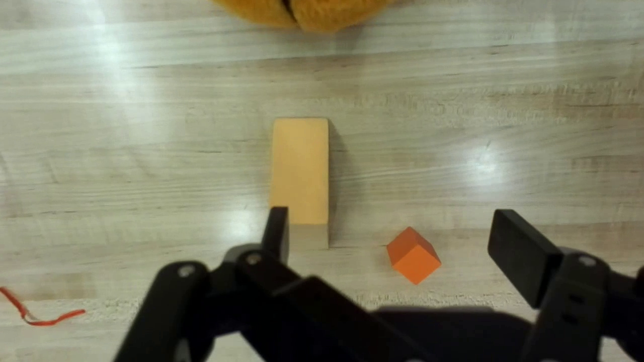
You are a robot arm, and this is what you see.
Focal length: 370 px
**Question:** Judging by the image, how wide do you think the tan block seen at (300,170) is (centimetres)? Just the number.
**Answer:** 3.9

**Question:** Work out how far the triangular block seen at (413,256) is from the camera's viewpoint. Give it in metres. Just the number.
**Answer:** 0.269

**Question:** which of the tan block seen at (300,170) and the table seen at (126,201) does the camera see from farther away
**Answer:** table

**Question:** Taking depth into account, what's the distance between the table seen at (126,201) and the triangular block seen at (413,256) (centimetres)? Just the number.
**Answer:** 22.1

